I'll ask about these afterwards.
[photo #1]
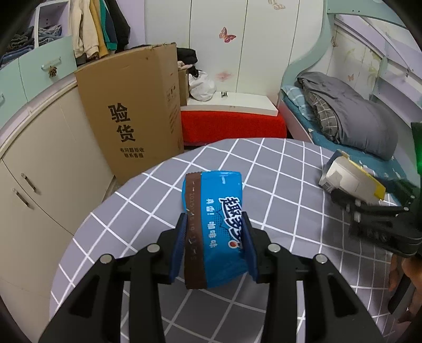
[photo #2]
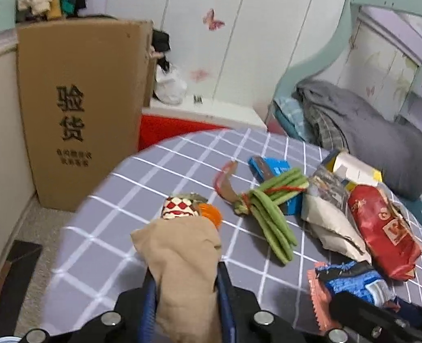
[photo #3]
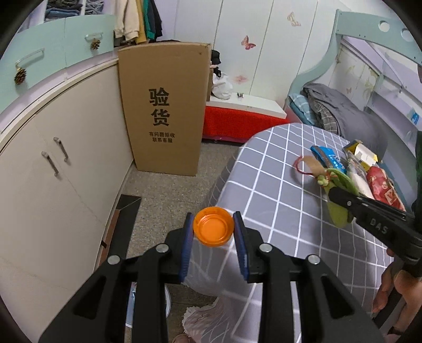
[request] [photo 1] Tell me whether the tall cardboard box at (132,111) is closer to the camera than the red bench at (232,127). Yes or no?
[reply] yes
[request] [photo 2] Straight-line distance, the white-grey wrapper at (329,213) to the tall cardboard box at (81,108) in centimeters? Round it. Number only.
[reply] 82
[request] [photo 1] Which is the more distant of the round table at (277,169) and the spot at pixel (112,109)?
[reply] spot at pixel (112,109)
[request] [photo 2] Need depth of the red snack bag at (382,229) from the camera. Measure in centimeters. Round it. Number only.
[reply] 22
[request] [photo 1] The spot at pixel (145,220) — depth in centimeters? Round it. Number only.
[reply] 14
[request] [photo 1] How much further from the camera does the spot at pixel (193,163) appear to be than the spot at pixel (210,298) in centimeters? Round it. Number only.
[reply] 9
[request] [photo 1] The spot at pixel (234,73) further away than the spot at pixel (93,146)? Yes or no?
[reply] yes
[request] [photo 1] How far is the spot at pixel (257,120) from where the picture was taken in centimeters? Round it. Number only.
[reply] 104
